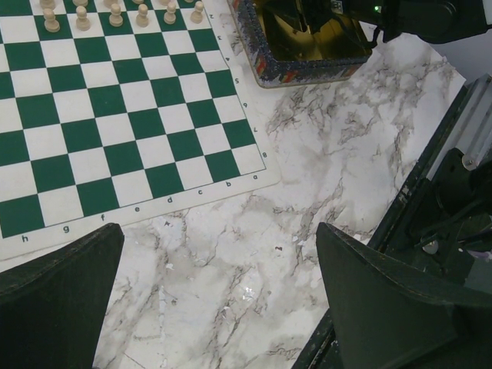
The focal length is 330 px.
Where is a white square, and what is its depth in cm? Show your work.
Pixel: (12, 177)
Opposite edges: (10, 165), (16, 198)
Apparent size = sqrt((16 - 10)^2 + (198 - 165)^2) = 34 px
Real size: about 3.5 cm
Distance = focal length * real size / apparent size = 330 * 3.5 / 34 = 34.0 cm
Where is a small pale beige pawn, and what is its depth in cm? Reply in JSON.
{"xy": [114, 18], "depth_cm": 42.5}
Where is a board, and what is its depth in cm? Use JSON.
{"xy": [112, 134], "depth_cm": 38.3}
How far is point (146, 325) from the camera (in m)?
0.335
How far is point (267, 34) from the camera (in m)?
0.498
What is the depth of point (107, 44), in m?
0.416
